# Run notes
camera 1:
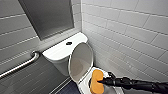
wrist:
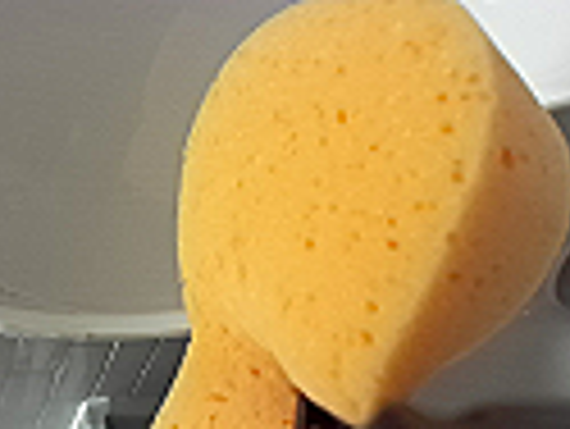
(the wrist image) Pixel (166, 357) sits 80.6 cm from the camera.
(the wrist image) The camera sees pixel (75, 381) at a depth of 73.4 cm.
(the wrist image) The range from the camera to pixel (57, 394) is 73.3 cm.
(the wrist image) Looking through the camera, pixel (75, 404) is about 76.7 cm away.
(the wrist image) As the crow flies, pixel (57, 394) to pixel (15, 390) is 7.3 cm.
